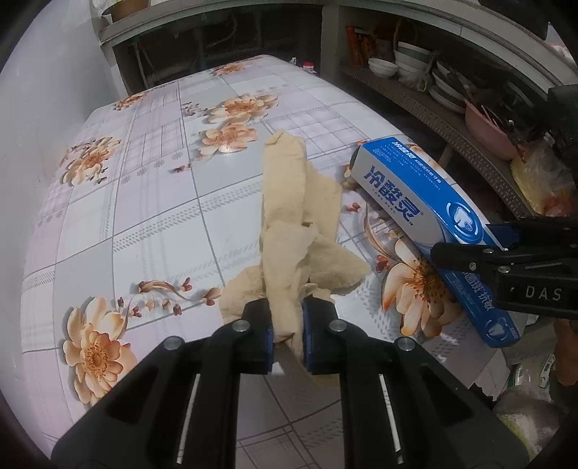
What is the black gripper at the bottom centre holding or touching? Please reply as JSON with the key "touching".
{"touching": "crumpled tan cloth or paper"}
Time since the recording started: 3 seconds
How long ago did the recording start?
3 seconds ago
I'm wondering how far the table at pixel column 152, row 224 is from the crumpled tan paper at pixel column 289, row 231.
Around 138 millimeters.
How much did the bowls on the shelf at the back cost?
I can't tell from a photo what the bowls cost.
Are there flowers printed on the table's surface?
Yes, there are.
